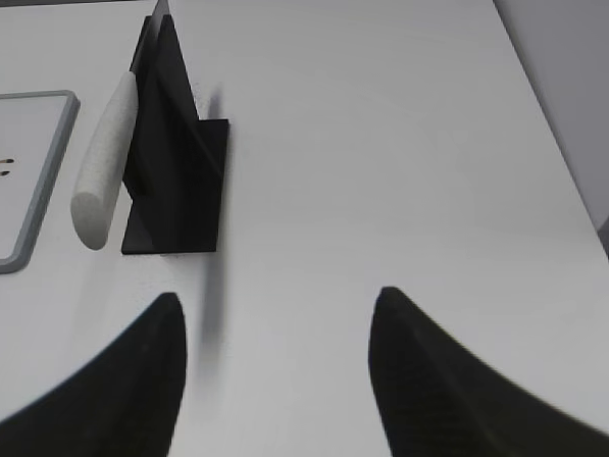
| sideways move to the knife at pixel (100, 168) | 92 mm left |
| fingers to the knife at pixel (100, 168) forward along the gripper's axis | 156 mm |
